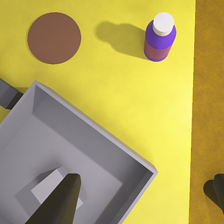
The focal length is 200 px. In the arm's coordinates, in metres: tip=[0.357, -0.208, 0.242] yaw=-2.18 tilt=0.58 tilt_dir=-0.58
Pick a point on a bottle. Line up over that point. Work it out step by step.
Bottle: at (159, 37)
Going straight down, the gripper lands at: (138, 146)
Offset right in the image ≈ 0.030 m
Offset up in the image ≈ 0.171 m
Image right, in the arm's axes = (cos(yaw), sin(yaw)) = (cos(-2.18), sin(-2.18)) = (-0.572, -0.820)
Image up, in the arm's axes = (-sin(yaw), cos(yaw)) = (0.820, -0.572)
Move = offset right × image right + offset up × image up = 0.030 × (-0.572, -0.820) + 0.171 × (0.820, -0.572) = (0.123, -0.122) m
Target = tip + move = (0.357, -0.208) + (0.123, -0.122) = (0.480, -0.330) m
Length of the move = √(0.123² + (-0.122)²) = 0.173 m
Lined up already (within 0.02 m)? 0.173 ≥ 0.02, so no
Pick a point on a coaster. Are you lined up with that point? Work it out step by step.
Coaster: at (54, 38)
Going straight down, the gripper lands at: (138, 146)
Offset right in the image ≈ -0.164 m
Offset up in the image ≈ 0.207 m
Image right, in the arm's axes = (cos(yaw), sin(yaw)) = (cos(-2.18), sin(-2.18)) = (-0.572, -0.820)
Image up, in the arm's axes = (-sin(yaw), cos(yaw)) = (0.820, -0.572)
Move = offset right × image right + offset up × image up = -0.164 × (-0.572, -0.820) + 0.207 × (0.820, -0.572) = (0.264, 0.016) m
Target = tip + move = (0.357, -0.208) + (0.264, 0.016) = (0.621, -0.192) m
Length of the move = √(0.264² + 0.016²) = 0.264 m
Lined up (within 0.02 m)? 0.264 ≥ 0.02, so no
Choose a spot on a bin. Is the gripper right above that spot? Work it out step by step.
Bin: at (37, 154)
Going straight down, the gripper lands at: (138, 146)
Offset right in the image ≈ -0.187 m
Offset up in the image ≈ -0.016 m
Image right, in the arm's axes = (cos(yaw), sin(yaw)) = (cos(-2.18), sin(-2.18)) = (-0.572, -0.820)
Image up, in the arm's axes = (-sin(yaw), cos(yaw)) = (0.820, -0.572)
Move = offset right × image right + offset up × image up = -0.187 × (-0.572, -0.820) + (-0.016) × (0.820, -0.572) = (0.094, 0.162) m
Target = tip + move = (0.357, -0.208) + (0.094, 0.162) = (0.451, -0.046) m
Length of the move = √(0.094² + 0.162²) = 0.187 m
Lined up (within 0.02 m)? 0.187 ≥ 0.02, so no
